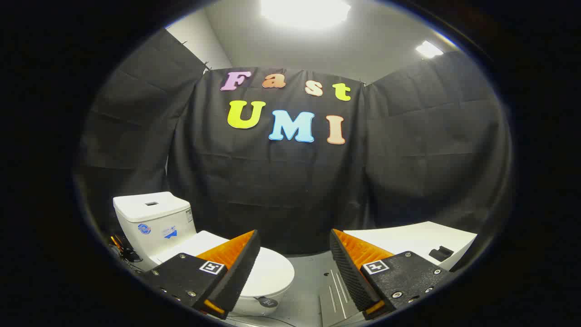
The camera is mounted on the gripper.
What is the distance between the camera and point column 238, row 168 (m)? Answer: 1.116m.
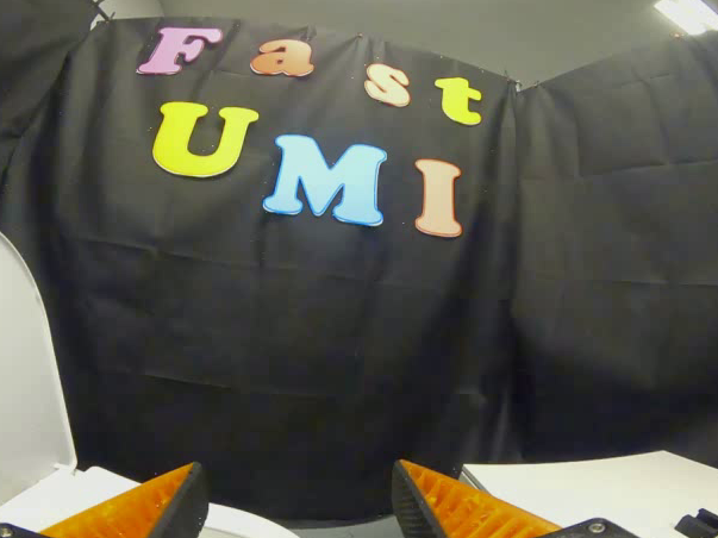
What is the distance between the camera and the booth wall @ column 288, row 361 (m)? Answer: 1.083m.
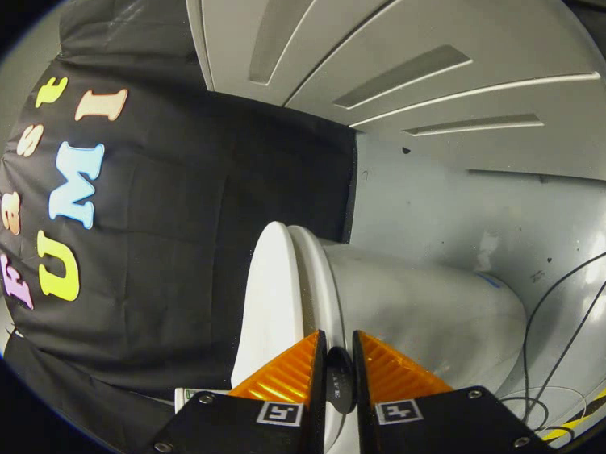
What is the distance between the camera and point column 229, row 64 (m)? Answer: 0.229m.
